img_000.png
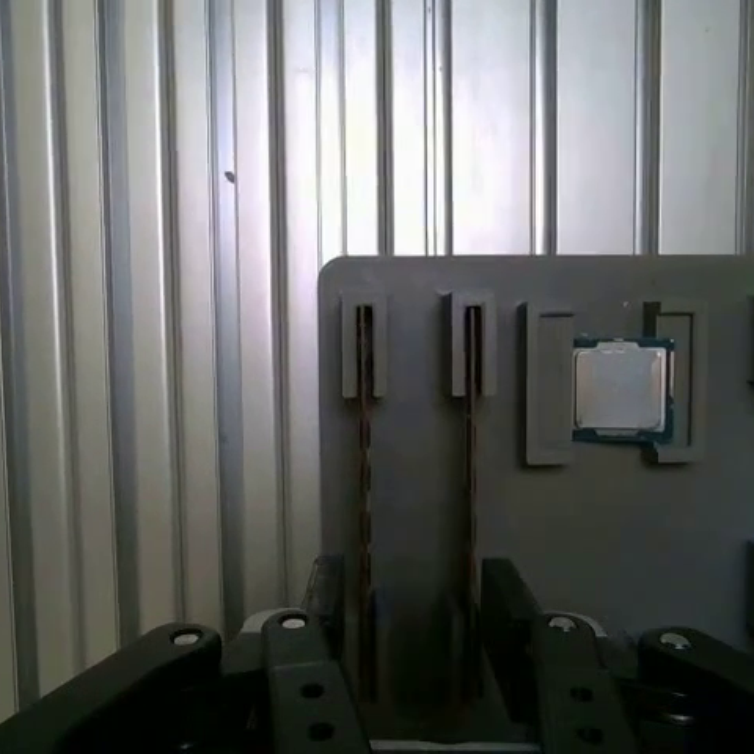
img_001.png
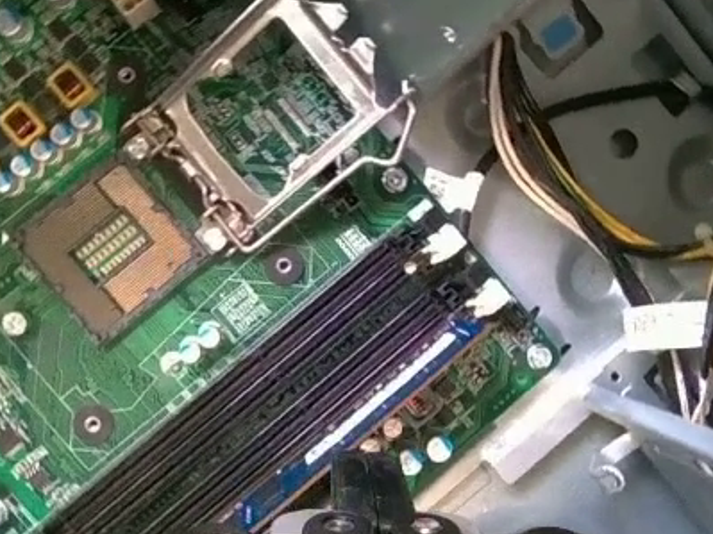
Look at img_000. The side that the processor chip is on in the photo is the right.
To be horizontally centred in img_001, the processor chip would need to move right.
